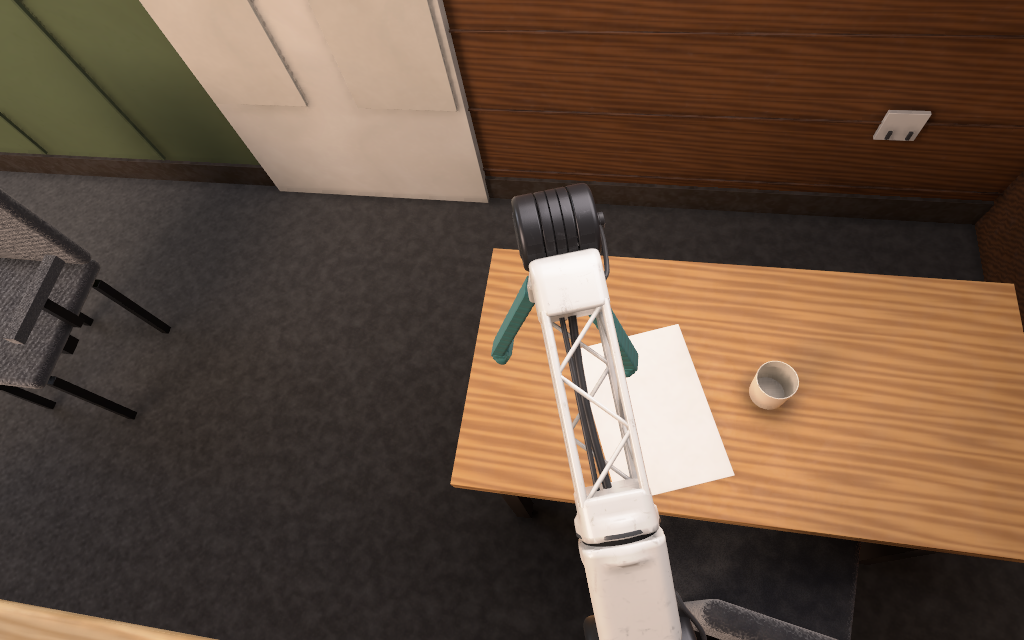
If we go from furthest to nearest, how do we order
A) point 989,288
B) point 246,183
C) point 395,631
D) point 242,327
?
point 246,183 > point 242,327 > point 395,631 > point 989,288

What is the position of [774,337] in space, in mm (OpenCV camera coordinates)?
(596, 40, 1433)

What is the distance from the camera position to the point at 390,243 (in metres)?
2.625

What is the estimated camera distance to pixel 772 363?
1326 mm

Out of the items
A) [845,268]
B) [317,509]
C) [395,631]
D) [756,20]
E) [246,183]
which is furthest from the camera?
[246,183]

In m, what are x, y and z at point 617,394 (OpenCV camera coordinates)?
(0.123, 0.087, 0.736)

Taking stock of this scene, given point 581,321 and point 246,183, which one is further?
point 246,183

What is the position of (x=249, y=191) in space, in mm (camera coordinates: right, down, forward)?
(-1176, -575, 2829)

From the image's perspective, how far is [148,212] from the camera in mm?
2845

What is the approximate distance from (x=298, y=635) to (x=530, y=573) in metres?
0.772

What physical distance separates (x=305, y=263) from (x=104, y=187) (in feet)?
3.757

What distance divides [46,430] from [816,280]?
274.2 centimetres

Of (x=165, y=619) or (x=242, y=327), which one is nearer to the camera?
(x=165, y=619)

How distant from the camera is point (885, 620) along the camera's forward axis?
1.865 m

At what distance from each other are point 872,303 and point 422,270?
1.632m

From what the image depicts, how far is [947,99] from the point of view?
187.8 centimetres

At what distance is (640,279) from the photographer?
60.35 inches

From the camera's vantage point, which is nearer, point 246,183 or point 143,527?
point 143,527

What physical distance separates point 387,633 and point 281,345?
1135mm

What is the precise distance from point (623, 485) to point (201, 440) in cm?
211.0

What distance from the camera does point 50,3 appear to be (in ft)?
6.727

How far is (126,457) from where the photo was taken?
235.8cm

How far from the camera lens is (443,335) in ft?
7.939
